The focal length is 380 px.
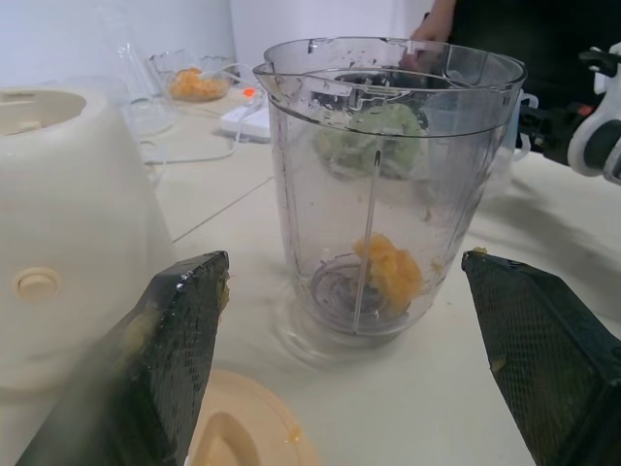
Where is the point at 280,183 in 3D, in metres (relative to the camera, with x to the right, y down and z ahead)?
(-0.017, -0.028, 0.218)

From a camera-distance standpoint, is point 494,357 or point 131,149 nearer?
point 494,357

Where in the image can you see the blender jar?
[388, 184]

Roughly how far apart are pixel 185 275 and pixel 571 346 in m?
0.070

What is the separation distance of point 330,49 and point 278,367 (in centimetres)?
20.2

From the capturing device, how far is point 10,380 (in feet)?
0.745

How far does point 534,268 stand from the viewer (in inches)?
3.18

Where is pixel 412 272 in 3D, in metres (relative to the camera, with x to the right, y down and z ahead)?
(0.058, 0.023, 0.218)

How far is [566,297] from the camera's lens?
0.229ft

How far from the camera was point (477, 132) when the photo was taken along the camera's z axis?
0.525ft

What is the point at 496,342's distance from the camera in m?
0.084

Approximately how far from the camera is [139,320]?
64mm

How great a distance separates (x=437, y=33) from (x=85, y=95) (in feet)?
2.665

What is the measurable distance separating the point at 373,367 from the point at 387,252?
9.1cm

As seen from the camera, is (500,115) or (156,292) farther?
(500,115)

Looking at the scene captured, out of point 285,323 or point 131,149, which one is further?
point 285,323

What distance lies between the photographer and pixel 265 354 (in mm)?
256

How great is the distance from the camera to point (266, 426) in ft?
0.627
